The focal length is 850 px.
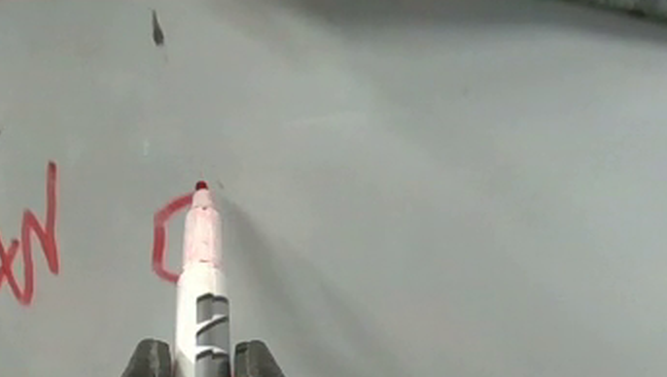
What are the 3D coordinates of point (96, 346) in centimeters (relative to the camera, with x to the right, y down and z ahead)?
(-7.2, 4.8, 24.6)

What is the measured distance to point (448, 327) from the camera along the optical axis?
20.4 centimetres

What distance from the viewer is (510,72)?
17.8 cm

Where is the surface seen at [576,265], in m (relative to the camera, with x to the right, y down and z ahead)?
(0.051, 0.017, 0.189)

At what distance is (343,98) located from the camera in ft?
0.629

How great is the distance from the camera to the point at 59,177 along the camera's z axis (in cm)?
22.6

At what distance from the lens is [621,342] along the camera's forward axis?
192mm

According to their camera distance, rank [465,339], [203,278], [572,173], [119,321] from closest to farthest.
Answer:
[203,278]
[572,173]
[465,339]
[119,321]

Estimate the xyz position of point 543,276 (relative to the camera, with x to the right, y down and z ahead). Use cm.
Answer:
(4.5, 2.0, 19.2)

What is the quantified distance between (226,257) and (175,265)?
0.016 meters

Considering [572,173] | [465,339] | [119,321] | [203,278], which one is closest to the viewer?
[203,278]

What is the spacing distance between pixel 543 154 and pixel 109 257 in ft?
0.389

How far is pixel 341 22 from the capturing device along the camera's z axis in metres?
0.185

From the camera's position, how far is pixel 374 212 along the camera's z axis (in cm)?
20.0

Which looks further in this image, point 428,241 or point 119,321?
point 119,321

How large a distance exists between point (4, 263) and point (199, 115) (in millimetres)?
88

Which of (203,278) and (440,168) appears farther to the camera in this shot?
(440,168)

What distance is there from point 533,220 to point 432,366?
4.6cm

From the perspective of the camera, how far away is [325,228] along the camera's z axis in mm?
206

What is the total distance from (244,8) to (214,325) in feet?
0.254

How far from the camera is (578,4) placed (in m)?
0.160

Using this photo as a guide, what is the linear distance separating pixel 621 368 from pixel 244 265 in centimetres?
9.2

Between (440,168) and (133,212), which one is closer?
(440,168)
